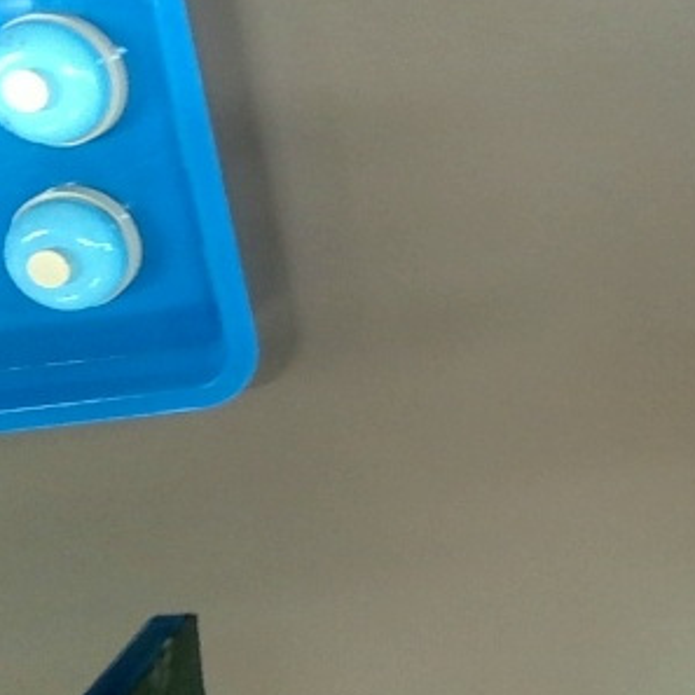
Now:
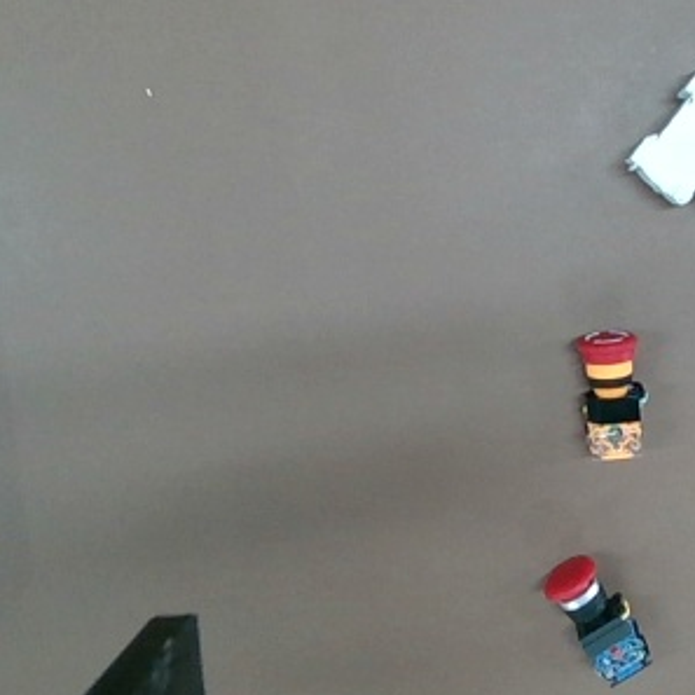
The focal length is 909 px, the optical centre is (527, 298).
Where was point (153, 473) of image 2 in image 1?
[515, 174]
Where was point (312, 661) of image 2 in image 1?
[694, 382]
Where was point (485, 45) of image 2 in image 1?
out of view
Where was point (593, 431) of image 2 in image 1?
out of view
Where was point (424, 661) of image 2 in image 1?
out of view
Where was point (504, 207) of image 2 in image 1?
out of view
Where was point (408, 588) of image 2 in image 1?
out of view
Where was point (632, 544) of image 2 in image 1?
out of view
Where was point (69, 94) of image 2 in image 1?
out of view
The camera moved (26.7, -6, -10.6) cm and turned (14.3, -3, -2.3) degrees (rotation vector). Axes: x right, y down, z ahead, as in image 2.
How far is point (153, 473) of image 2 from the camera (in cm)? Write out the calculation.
Match in image 1: (515, 174)
Lens distortion: small
Corrected for the turn = (515, 174) rotated by (-14.3, 3, 2.3) degrees = (563, 403)
Disparity in x = 563 - 153 = 410 px
Pixels from centre = 563 - 527 = 36 px
Depth = (focal length * move right - pixels from centre * move ahead) / disparity = (909 * 26.7 - 36 * (-10.6)) / 410 = (24270.3 - (-381.6)) / 410 = 24651.9 / 410 = 60.1 cm
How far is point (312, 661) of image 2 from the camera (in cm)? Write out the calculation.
Match in image 1: (694, 382)
Lens distortion: small
Corrected for the turn = (694, 382) rotated by (-14.3, 3, 2.3) degrees = (747, 632)
Disparity in x = 747 - 312 = 435 px
Pixels from centre = 747 - 527 = 220 px
Depth = (focal length * move right - pixels from centre * move ahead) / disparity = (909 * 26.7 - 220 * (-10.6)) / 435 = (24270.3 - (-2332)) / 435 = 26602.3 / 435 = 61.2 cm
